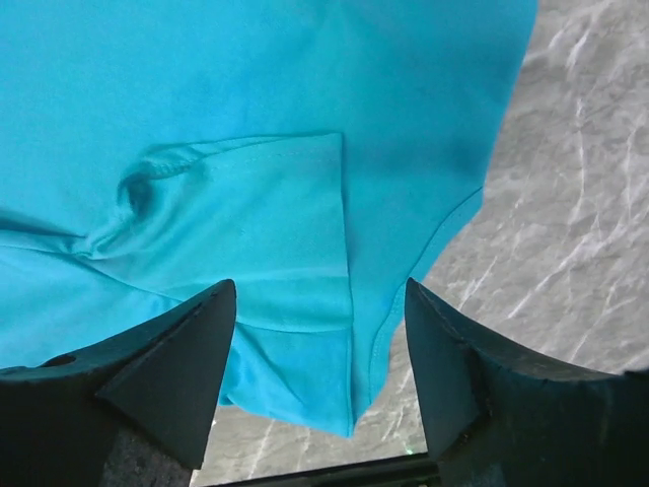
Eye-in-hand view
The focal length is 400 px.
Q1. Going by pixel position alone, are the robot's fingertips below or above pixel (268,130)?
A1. below

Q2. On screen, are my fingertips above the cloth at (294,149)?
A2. no

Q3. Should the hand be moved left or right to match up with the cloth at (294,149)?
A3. left

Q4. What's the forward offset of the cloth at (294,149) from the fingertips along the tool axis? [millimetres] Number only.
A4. 103

